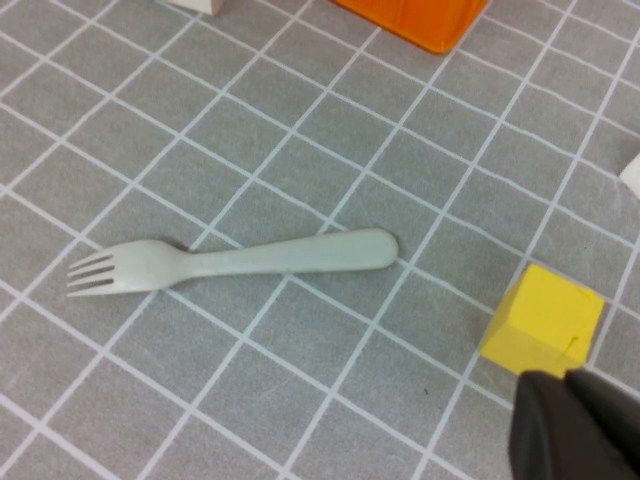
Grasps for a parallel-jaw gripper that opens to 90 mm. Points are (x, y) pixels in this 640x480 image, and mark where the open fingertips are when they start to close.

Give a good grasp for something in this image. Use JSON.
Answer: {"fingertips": [[472, 304], [589, 364]]}

